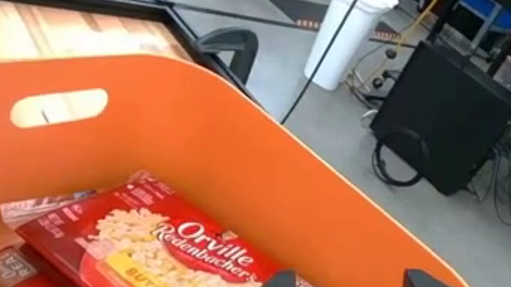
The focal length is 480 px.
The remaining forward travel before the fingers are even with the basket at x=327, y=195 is 0.189 m.
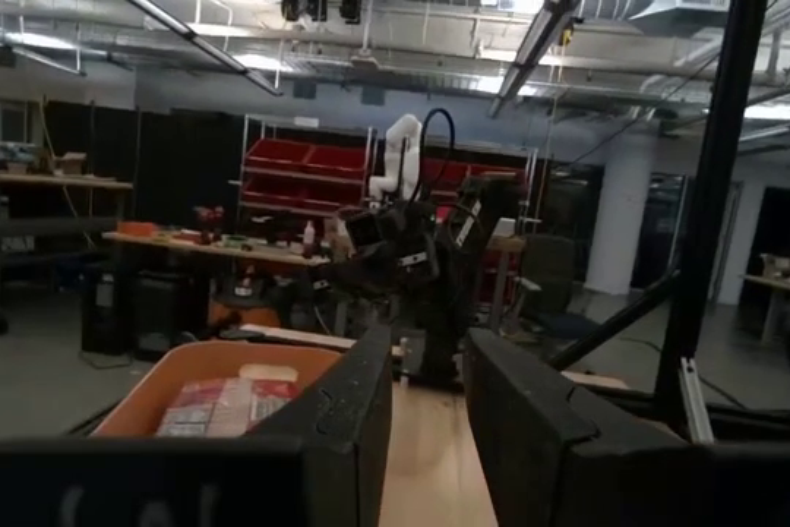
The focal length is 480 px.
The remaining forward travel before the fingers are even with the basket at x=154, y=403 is 0.242 m.
